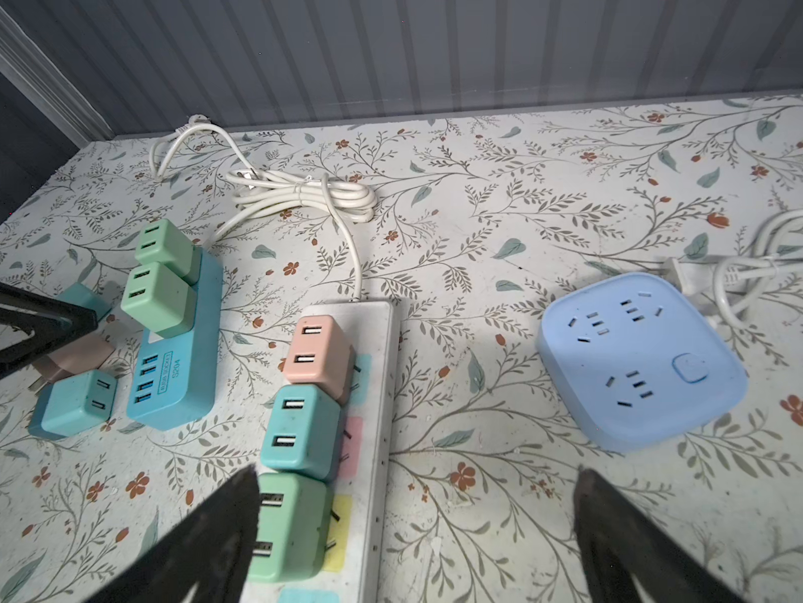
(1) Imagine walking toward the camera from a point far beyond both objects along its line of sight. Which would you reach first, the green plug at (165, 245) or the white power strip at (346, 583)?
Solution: the green plug
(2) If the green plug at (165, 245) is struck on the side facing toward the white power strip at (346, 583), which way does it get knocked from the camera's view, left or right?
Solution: left
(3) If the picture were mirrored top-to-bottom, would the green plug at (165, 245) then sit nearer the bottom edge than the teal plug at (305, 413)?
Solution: yes
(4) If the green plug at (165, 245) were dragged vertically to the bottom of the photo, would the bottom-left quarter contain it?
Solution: yes
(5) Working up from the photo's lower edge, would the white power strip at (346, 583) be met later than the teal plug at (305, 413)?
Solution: no
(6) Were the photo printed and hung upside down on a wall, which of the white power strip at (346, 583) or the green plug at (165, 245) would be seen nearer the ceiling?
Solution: the white power strip
